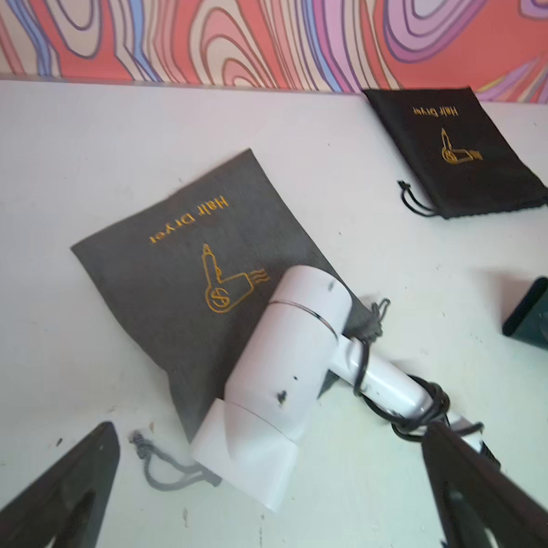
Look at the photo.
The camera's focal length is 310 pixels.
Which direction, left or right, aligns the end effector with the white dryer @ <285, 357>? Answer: Right.
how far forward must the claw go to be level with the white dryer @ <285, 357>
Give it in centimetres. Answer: 10.6 centimetres.
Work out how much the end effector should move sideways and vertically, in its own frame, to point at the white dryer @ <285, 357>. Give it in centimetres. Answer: Right 1.2 centimetres, down 6.7 centimetres.
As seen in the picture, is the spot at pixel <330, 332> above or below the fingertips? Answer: Above.
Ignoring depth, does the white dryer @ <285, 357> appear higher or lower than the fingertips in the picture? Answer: Higher.
